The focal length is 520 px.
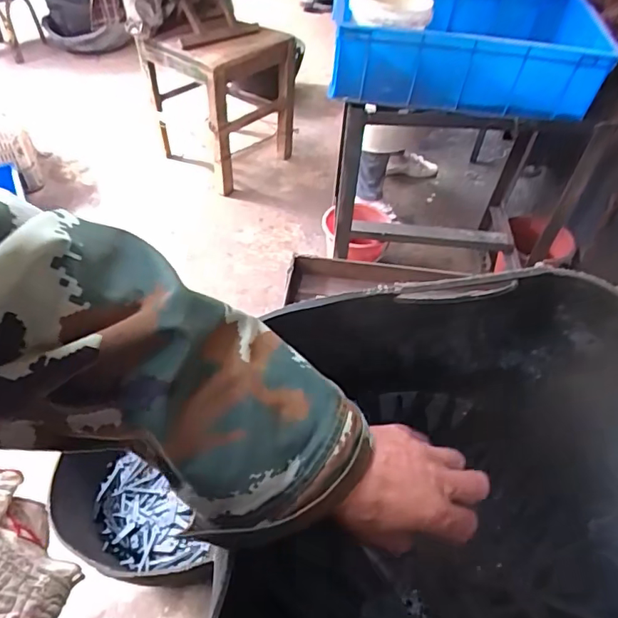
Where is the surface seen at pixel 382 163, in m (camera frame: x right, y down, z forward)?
(0.239, -0.477, 1.730)

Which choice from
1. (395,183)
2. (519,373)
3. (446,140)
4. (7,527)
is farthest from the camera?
(446,140)

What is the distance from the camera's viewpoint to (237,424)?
291mm

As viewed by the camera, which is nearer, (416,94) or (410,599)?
(410,599)

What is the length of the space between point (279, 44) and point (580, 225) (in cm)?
115.0

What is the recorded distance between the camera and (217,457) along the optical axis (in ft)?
0.94

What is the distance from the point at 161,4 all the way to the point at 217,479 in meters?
1.95

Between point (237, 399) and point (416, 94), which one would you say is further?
point (416, 94)

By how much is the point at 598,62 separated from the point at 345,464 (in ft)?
3.14

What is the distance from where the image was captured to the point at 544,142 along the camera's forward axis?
1686 millimetres

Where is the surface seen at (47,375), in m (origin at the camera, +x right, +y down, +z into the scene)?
(-0.123, 0.031, 0.235)

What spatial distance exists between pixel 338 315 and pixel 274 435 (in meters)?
0.17

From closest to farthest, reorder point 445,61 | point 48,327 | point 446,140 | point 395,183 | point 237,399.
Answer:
point 48,327, point 237,399, point 445,61, point 395,183, point 446,140

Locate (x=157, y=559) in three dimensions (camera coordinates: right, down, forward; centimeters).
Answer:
(-30.0, 49.5, 99.4)

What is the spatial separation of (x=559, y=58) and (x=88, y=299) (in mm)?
1003

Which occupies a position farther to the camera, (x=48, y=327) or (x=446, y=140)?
(x=446, y=140)

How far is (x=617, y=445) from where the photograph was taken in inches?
18.39

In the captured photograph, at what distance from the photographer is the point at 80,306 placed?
0.24 m

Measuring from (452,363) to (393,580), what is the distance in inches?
7.90

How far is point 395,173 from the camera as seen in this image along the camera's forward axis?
2.12 metres

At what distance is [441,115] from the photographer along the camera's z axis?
41.83 inches

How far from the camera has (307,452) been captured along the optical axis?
318 millimetres

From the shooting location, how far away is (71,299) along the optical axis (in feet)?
0.78
